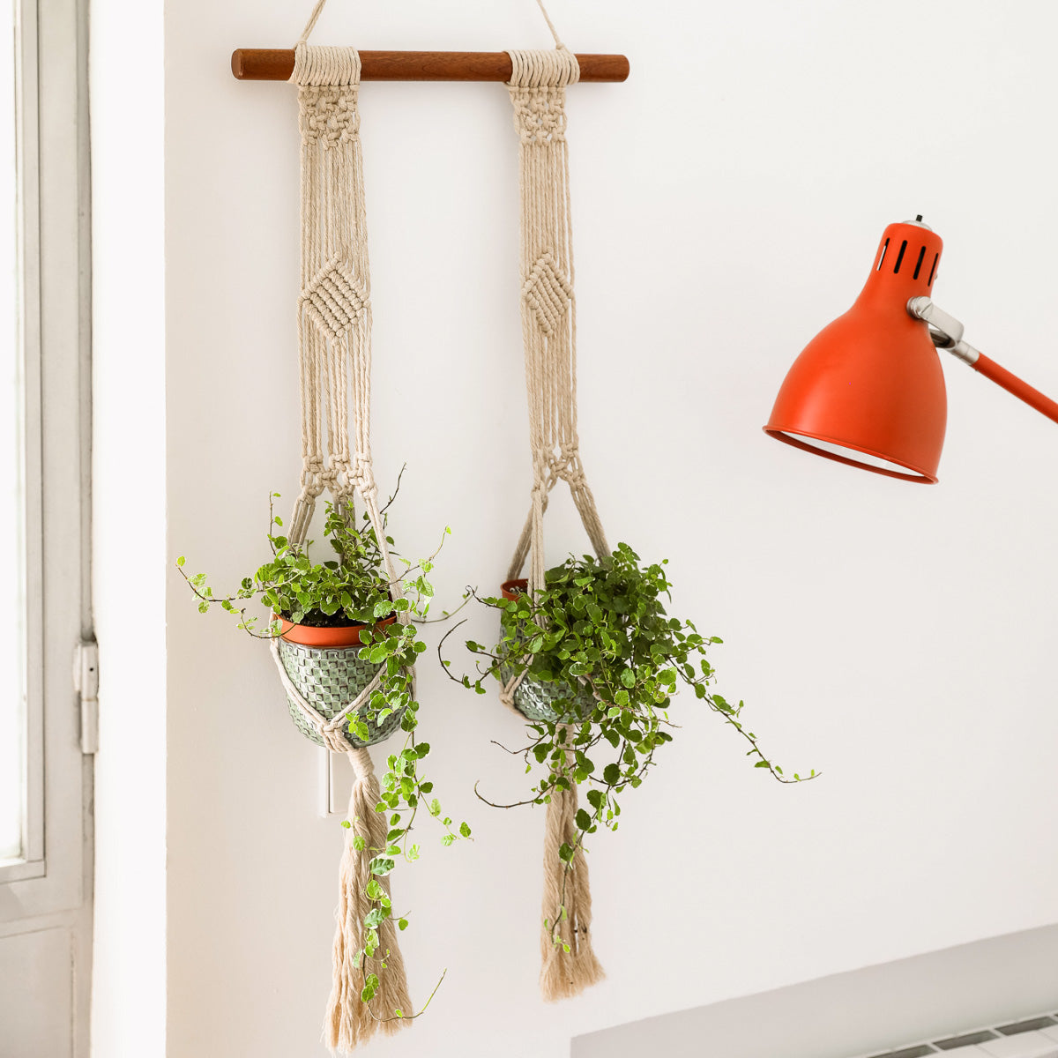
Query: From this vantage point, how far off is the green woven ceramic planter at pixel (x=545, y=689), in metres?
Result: Roughly 1.51 meters
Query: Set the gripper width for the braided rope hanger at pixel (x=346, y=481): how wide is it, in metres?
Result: Roughly 0.06 meters
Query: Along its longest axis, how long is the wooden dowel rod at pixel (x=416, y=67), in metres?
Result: Roughly 0.38 meters
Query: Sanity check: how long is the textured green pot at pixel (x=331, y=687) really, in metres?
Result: Roughly 0.14 meters
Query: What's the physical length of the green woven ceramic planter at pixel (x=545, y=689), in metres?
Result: Roughly 0.15 meters
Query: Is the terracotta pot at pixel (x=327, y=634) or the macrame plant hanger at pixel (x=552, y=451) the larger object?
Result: The macrame plant hanger
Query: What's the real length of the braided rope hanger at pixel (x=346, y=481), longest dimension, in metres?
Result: Roughly 1.00 meters
